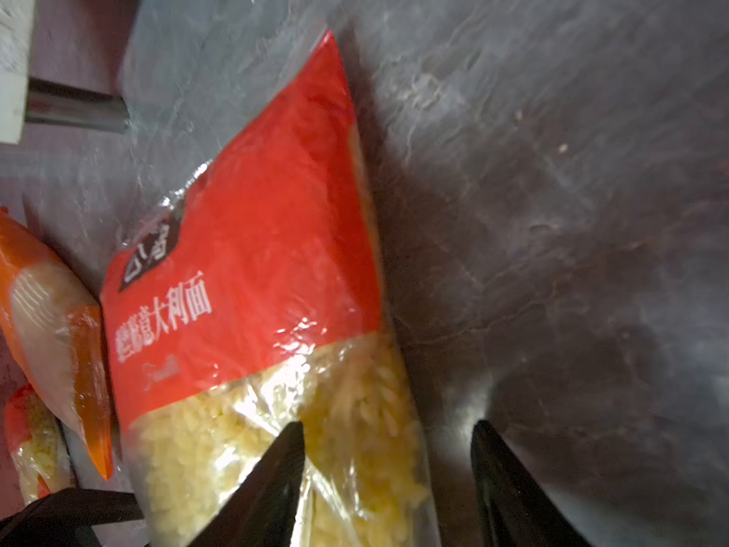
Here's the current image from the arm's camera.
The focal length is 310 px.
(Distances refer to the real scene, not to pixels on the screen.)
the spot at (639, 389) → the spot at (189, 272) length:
14.8 cm
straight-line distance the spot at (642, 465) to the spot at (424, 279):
7.4 cm
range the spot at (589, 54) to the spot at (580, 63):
0.2 cm
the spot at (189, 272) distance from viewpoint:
12.3 cm
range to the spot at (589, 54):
6.9 cm
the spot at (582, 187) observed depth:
7.4 cm
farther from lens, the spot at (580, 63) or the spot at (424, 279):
the spot at (424, 279)
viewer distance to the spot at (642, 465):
7.6 cm
